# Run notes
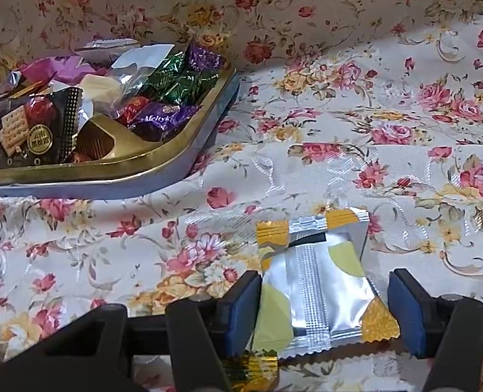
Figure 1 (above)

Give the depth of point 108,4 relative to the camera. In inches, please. 14.1 in
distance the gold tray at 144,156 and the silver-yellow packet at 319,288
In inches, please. 5.0 in
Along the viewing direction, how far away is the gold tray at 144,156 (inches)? 8.7 in
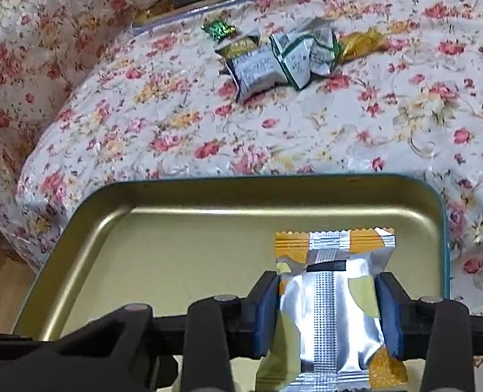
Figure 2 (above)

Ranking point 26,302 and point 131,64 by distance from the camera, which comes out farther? Point 131,64
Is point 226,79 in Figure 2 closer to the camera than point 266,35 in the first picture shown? No
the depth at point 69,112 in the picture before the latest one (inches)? 9.9 in
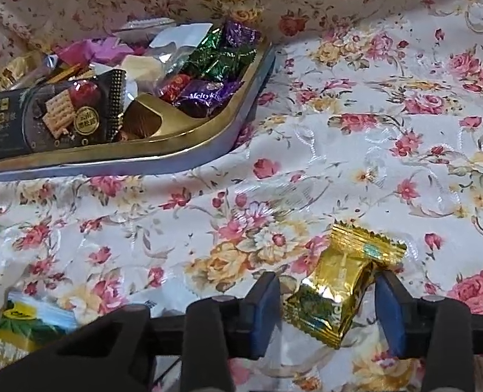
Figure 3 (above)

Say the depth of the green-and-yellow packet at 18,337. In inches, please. 6.3 in
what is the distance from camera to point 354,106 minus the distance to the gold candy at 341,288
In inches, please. 5.4 in
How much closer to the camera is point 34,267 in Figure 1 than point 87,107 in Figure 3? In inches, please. 2.2 in
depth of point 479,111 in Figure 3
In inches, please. 9.5 in
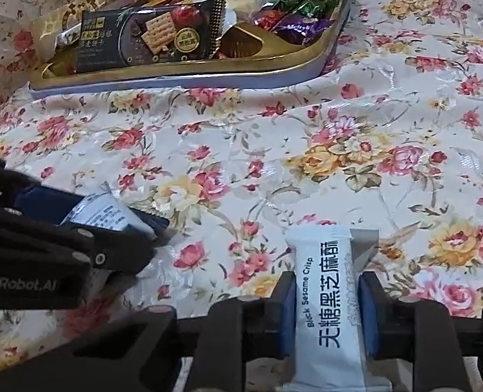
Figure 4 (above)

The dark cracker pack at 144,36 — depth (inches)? 12.0 in
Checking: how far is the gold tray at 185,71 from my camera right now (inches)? 11.3 in
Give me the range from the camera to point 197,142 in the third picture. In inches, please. 9.4 in
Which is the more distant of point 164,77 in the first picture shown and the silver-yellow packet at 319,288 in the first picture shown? Point 164,77 in the first picture shown
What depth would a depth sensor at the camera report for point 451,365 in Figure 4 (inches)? 2.4 in
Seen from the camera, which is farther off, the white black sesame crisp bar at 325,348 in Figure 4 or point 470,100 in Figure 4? Point 470,100 in Figure 4
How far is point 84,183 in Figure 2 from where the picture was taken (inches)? 15.5 in
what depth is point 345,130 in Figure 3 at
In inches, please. 9.6 in
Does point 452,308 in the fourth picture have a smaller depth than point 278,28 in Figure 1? Yes
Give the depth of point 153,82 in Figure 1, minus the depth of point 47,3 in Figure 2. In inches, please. -9.4 in
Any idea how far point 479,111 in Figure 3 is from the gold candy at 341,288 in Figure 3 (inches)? 7.3 in
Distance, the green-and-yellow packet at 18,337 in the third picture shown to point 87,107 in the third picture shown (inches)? 6.4 in
